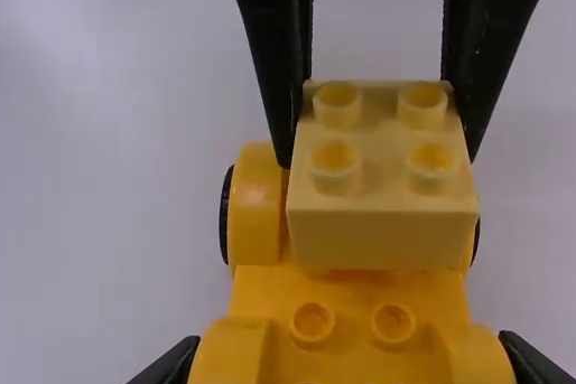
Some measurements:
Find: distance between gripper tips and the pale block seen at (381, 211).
The fingertips are 3.8 cm from the pale block seen at (381, 211).
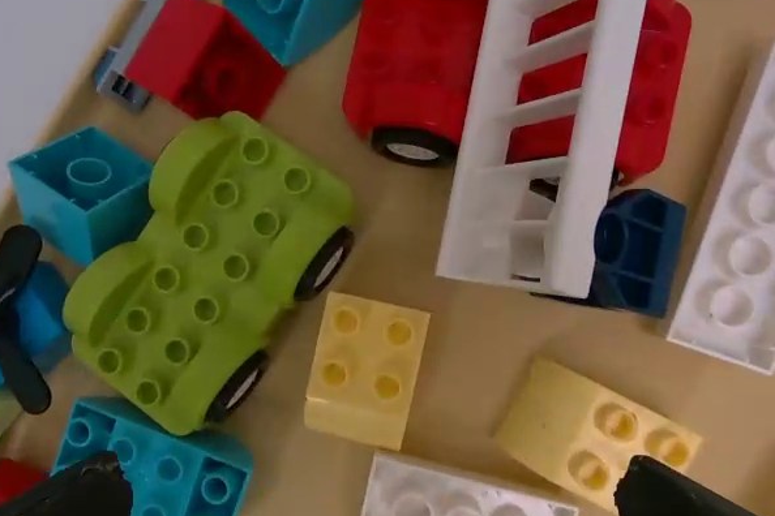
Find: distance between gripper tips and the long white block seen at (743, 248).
The fingertips are 13.7 cm from the long white block seen at (743, 248).
